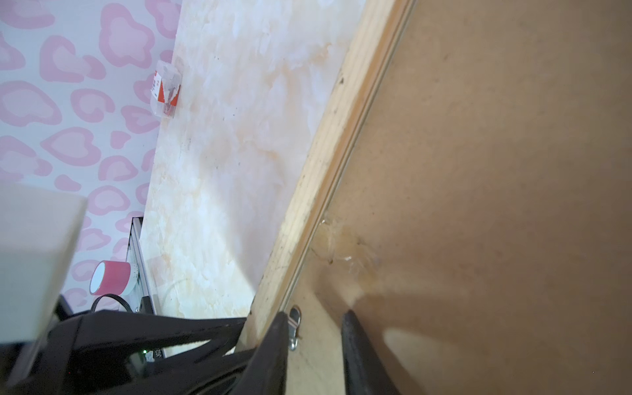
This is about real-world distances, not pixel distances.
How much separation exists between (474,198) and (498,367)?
50 millimetres

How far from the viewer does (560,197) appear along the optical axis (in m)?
0.06

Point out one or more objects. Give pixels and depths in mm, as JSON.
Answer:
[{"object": "small metal turn clip", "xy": [295, 319], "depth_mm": 121}]

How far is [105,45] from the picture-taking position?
14.99 inches

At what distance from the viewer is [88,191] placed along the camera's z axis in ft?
1.51

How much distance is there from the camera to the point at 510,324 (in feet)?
0.22

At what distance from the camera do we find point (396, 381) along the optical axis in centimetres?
8.7

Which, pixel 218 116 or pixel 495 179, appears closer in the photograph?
pixel 495 179

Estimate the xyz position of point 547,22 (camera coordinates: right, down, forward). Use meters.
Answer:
(0.065, -0.046, 0.061)

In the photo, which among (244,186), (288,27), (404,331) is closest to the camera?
(404,331)

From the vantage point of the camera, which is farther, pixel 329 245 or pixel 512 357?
pixel 329 245

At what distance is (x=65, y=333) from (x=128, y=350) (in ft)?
0.09

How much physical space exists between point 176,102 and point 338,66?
320 mm

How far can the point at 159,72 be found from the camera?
328 millimetres

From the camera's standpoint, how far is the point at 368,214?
9.7cm

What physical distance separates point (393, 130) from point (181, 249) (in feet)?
1.03

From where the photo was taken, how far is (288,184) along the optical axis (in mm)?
159

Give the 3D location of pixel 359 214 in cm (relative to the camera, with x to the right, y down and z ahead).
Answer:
(2.0, 0.7, 10.0)
